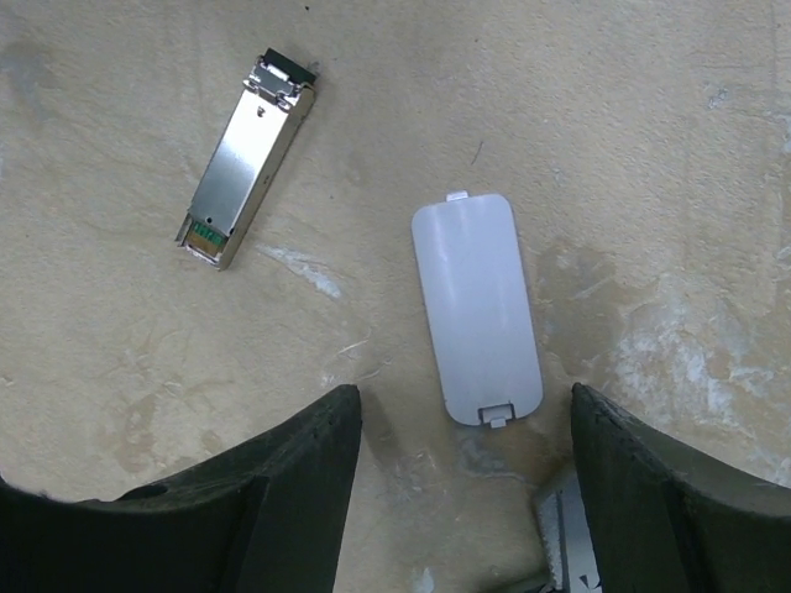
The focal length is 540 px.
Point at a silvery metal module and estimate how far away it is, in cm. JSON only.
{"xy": [278, 95], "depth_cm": 13.2}
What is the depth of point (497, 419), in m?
0.147
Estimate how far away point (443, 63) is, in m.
0.141
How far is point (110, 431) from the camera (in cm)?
16.2
